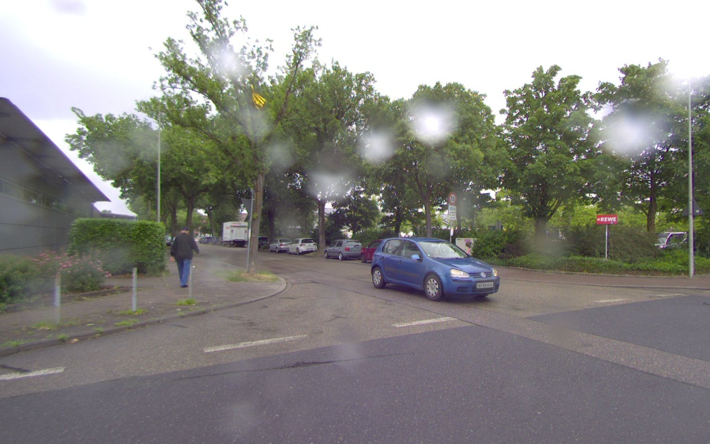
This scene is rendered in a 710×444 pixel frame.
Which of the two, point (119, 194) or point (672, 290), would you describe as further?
point (119, 194)

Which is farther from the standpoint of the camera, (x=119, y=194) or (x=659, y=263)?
(x=119, y=194)

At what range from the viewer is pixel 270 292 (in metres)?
10.5

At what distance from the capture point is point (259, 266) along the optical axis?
15.8 metres

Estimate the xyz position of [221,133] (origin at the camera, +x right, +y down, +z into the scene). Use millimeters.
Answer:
(-5415, -3443, 16287)

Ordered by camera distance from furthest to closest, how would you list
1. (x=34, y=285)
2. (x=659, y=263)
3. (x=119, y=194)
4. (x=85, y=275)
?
(x=119, y=194) → (x=659, y=263) → (x=85, y=275) → (x=34, y=285)

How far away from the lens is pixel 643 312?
761 cm

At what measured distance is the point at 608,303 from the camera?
857cm

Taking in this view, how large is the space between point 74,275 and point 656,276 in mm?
19293

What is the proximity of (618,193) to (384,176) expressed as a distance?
13672 mm

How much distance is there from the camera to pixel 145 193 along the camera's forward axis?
3406cm

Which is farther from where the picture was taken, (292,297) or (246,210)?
(246,210)

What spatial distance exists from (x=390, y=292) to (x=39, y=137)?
1543 cm

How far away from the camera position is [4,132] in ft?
49.9

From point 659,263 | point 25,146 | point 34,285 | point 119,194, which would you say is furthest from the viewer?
point 119,194

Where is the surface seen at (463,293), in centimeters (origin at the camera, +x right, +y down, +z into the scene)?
(269, 170, 963)

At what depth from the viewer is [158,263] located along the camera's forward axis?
47.9ft

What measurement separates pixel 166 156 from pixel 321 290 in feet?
64.3

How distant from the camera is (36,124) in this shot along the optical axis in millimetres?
14163

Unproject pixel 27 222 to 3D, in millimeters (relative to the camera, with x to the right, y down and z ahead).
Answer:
(-15856, 47, 19704)

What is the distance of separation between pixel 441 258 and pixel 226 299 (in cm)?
507

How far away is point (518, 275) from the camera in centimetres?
1532

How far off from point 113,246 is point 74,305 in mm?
5687
